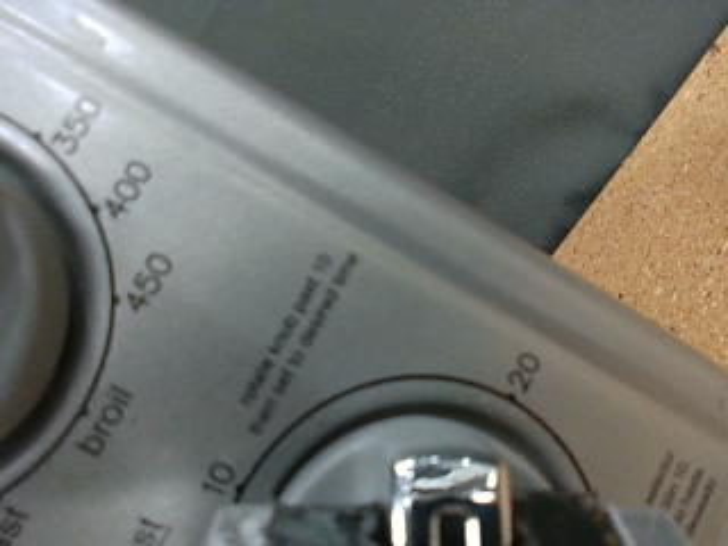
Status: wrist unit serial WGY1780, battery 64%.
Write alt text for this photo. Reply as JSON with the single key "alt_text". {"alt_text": "Tilted close-up of a silver appliance control panel with two round knobs, beside a dark grey surface and a speckled tan board."}
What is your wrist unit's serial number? My wrist unit's serial number is WGY1780.
Find the distance between point [522, 244] and the timer knob at [365, 453]. I need it in inches. Format: JSON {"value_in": 1.2}
Distance of point [333, 456] relative to point [337, 294], in inches? Format: JSON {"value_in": 0.7}
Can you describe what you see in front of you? I see the silver control panel of what looks like a toaster oven, tilted in view, with parts of two round knobs and dark printed markings. My gripper is at the bottom edge, in front of the lower knob. Behind the panel are a dark grey surface and a speckled tan board.
How far off is point [337, 294] from whoever took this picture, in inches? Format: JSON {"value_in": 2.9}
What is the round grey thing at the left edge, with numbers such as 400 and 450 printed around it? It is a temperature control knob, like those on a toaster oven.
